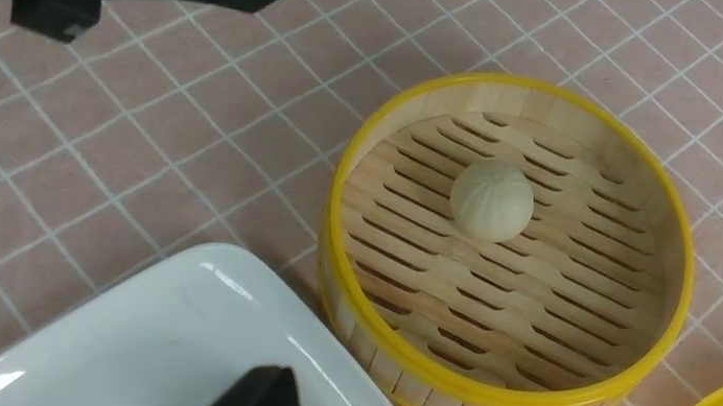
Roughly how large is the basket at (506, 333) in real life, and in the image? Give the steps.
Real size ≈ 22.7 cm
Opposite edges: (379, 110), (622, 395)
Size in pixels = √((622 − 379)² + (395 − 110)²) = 375 px
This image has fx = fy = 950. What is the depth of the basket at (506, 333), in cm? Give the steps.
Depth = focal length × real size / size in pixels = 950 × 22.7 / 375 = 57.5 cm
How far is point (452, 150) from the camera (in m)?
0.63
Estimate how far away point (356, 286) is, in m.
0.52
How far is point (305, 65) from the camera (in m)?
0.68
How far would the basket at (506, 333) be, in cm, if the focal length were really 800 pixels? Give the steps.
Depth = focal length × real size / size in pixels = 800 × 22.7 / 375 = 48.4 cm
